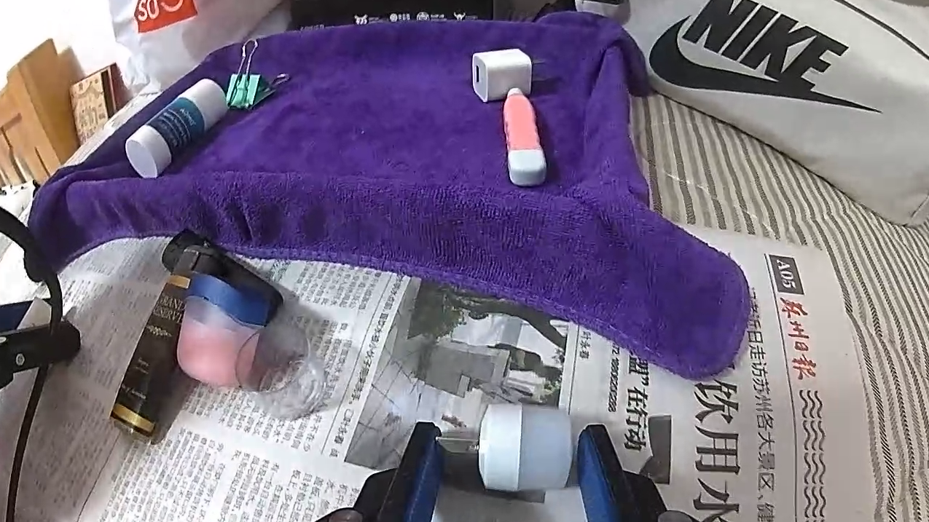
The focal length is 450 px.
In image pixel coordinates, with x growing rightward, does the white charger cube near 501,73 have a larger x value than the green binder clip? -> yes
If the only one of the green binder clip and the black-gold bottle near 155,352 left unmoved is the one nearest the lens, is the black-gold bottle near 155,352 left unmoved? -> yes
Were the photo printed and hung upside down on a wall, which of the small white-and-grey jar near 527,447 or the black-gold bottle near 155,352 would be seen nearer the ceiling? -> the small white-and-grey jar
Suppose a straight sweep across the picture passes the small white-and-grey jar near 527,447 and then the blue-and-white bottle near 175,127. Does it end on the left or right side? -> left
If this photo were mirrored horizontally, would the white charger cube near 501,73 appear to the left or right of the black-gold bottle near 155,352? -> left
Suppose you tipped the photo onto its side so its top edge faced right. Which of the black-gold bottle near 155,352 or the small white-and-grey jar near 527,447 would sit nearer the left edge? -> the small white-and-grey jar
